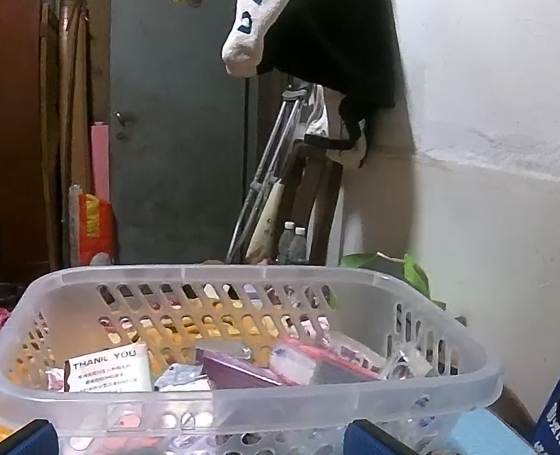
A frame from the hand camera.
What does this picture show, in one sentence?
A translucent plastic basket of small packaged items in a cluttered room with a grey door behind it.
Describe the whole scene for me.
A clear plastic basket with slotted sides sits in the foreground, holding small packets and a printed card. Behind it are a grey door, crutches leaning in the corner, two plastic bottles and a plain wall. Dark and white fabric items hang near the top.
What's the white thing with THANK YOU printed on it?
It's a thank-you card in the basket.
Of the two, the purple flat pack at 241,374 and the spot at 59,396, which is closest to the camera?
the spot at 59,396
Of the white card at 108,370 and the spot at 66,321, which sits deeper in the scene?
the spot at 66,321
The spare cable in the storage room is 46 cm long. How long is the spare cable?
46 cm
